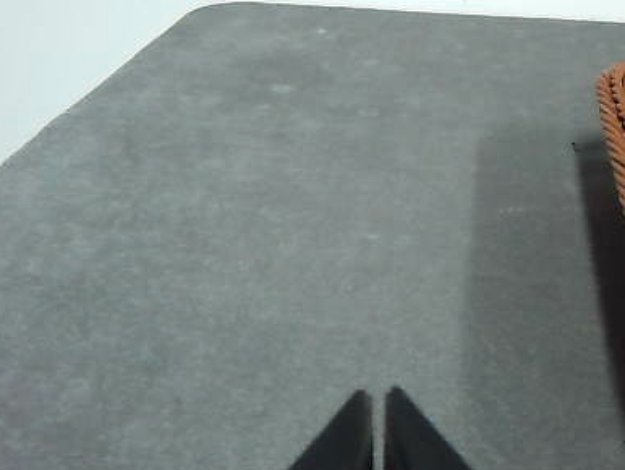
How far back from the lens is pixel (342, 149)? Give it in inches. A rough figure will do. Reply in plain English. Pixel (342, 149) sits about 18in away.
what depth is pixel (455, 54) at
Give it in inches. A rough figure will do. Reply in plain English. The camera is 24in from pixel (455, 54).
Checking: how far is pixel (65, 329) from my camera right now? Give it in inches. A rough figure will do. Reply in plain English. Roughly 13in from the viewpoint.
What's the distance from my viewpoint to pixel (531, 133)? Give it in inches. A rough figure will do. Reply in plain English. That's 19in.
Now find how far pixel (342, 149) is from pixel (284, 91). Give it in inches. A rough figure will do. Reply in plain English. About 4in, straight-line.
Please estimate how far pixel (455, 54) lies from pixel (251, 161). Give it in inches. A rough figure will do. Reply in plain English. Straight line: 10in.
